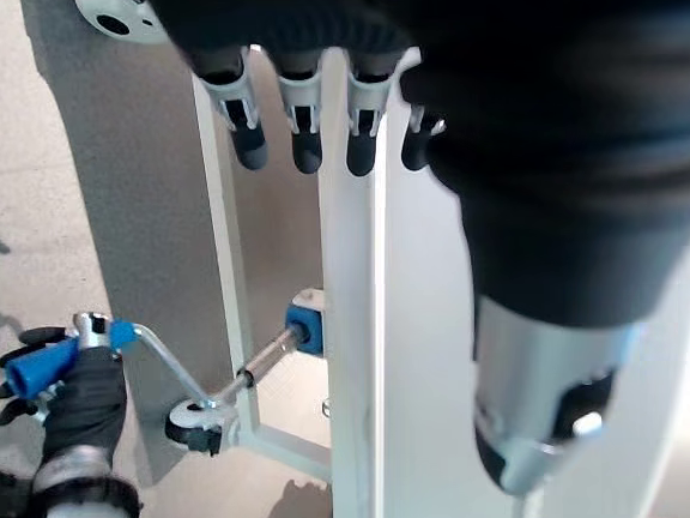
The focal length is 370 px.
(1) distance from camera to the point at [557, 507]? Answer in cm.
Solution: 18
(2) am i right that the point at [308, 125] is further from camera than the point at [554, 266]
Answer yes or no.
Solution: Yes
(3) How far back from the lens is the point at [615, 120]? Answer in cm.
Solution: 4
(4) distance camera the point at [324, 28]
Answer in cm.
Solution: 6
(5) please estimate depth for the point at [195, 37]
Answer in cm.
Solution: 7
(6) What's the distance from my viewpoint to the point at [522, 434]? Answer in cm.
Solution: 7
